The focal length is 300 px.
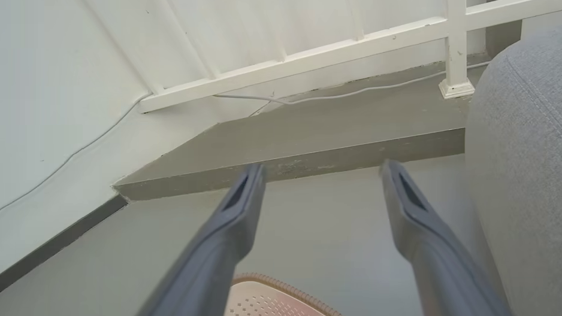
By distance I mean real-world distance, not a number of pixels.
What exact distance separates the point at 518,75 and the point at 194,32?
0.668 m

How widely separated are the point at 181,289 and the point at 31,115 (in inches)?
37.44

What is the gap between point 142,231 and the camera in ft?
2.792

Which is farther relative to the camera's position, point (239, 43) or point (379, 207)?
point (239, 43)

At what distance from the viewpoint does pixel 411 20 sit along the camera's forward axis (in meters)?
0.789

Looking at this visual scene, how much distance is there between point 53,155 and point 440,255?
3.330 ft

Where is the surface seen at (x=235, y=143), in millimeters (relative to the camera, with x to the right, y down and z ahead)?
(-128, -43, 883)

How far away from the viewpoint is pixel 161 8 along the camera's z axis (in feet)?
2.695

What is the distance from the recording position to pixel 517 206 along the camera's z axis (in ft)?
0.788

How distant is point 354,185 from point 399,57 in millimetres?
445

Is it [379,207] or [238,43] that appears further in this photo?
[238,43]

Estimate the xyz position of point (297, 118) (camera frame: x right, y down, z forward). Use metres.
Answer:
(0.052, -0.113, 0.852)

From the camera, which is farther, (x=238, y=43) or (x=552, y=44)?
(x=238, y=43)

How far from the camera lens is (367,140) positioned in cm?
65.6

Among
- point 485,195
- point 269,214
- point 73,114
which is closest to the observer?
point 485,195

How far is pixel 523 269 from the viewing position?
238 mm

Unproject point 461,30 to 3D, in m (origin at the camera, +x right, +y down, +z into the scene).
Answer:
(0.378, -0.267, 0.567)

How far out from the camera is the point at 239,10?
0.897 m

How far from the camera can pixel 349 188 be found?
26.23 inches

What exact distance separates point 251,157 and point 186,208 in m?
0.244

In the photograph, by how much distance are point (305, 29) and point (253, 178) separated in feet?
2.902

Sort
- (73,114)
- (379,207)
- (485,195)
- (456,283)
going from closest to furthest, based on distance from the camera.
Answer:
(456,283) < (485,195) < (379,207) < (73,114)

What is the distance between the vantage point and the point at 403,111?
2.252ft
